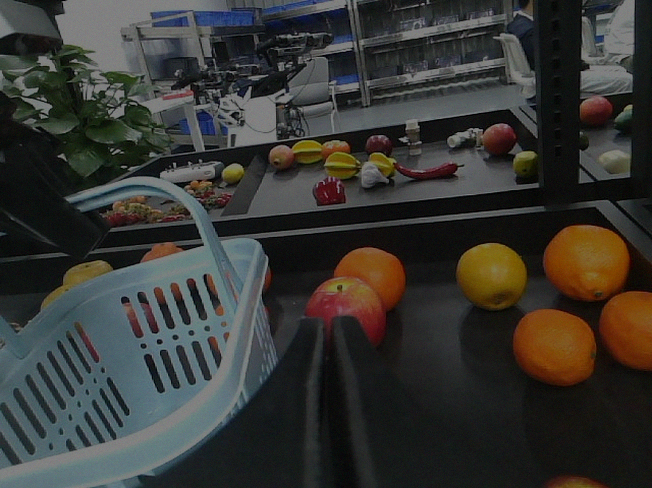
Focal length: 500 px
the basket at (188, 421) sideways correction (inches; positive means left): 3
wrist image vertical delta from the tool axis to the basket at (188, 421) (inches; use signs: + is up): -5
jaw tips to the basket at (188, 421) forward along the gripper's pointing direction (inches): 5
